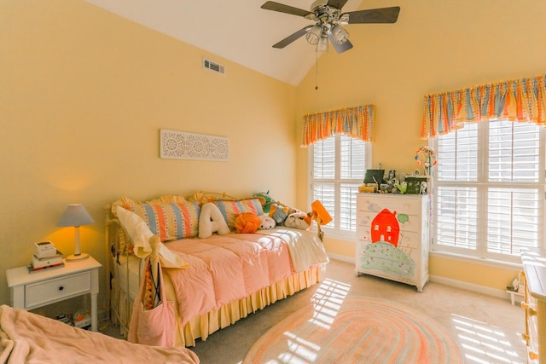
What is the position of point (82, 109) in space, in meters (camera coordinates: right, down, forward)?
(-1.73, -0.66, 2.38)

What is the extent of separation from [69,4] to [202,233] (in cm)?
237

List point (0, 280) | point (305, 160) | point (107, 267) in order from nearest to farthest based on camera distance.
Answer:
point (0, 280)
point (107, 267)
point (305, 160)

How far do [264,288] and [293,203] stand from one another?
7.30 feet

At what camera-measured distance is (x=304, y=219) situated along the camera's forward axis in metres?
3.22

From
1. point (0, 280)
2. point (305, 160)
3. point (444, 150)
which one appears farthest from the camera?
point (305, 160)

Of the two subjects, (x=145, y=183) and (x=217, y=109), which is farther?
(x=217, y=109)

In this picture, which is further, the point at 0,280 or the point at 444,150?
the point at 444,150

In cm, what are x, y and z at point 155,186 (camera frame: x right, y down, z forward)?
(-129, 5, 290)

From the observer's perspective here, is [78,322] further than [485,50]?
No

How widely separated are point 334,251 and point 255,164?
6.14 feet

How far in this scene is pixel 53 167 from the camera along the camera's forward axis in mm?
2234

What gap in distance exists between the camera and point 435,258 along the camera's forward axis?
10.8ft

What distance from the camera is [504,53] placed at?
2.79 metres

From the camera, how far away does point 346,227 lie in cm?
407

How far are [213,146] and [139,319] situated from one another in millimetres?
2210

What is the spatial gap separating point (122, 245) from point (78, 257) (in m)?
0.32

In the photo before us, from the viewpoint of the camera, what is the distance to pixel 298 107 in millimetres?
4656

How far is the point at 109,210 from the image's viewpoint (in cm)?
247

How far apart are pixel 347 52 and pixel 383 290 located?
3309 millimetres

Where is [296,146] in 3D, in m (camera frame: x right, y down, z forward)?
(0.42, -0.64, 4.70)

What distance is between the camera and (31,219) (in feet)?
7.06

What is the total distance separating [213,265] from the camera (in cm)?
206
